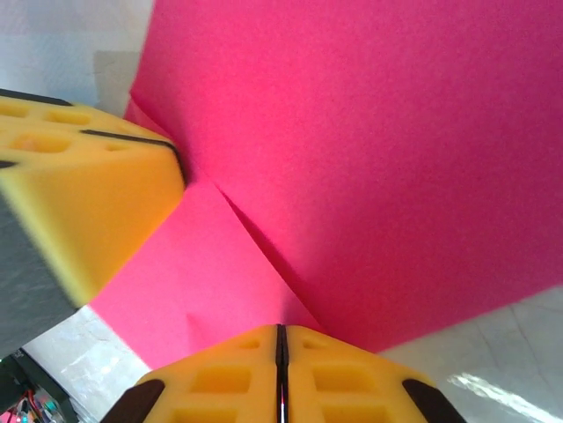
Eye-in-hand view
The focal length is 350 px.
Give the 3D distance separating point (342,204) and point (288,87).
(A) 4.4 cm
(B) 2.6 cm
B
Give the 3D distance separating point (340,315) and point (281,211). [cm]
3.1 cm
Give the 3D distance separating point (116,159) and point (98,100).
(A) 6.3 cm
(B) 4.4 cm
B
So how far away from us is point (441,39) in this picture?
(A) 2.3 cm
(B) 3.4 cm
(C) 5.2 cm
C
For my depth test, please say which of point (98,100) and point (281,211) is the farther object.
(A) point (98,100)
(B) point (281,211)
A
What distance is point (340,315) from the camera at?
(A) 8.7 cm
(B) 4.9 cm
A
